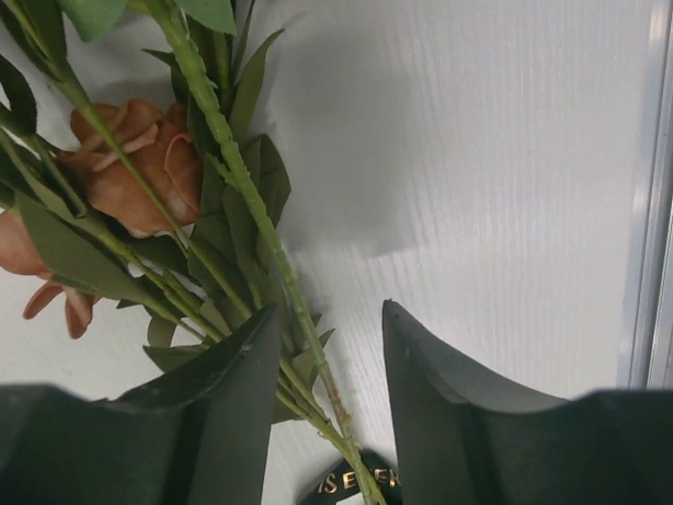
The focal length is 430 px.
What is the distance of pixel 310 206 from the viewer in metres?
0.162

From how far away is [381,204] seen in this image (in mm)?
161

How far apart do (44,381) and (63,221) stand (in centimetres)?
13.1

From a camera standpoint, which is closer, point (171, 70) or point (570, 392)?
point (171, 70)

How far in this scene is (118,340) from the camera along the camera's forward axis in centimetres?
19.2

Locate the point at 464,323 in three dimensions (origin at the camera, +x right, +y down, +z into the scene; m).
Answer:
(0.056, 0.031, 0.185)

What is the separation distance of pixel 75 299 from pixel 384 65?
12.4 cm

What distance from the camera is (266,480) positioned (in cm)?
23.7

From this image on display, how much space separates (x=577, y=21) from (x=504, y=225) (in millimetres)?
69

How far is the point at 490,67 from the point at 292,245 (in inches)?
3.69

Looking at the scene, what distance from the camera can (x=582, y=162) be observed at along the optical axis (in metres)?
0.153

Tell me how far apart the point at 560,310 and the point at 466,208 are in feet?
0.216

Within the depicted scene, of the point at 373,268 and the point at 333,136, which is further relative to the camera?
the point at 373,268

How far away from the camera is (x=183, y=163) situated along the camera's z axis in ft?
0.394

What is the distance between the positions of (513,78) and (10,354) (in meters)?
0.243

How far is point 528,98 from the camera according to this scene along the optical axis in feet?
0.472

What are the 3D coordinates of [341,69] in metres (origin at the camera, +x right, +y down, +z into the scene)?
(0.002, -0.060, 0.141)

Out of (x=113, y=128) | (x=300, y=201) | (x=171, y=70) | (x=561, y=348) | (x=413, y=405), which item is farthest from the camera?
(x=561, y=348)

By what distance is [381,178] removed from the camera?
15.7cm

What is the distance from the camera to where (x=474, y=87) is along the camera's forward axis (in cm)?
14.2

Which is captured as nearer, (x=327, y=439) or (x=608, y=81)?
(x=608, y=81)

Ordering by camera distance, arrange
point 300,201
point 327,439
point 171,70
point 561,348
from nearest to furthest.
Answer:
point 171,70 → point 300,201 → point 561,348 → point 327,439

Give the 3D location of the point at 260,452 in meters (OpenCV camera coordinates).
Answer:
(-0.020, 0.052, 0.109)
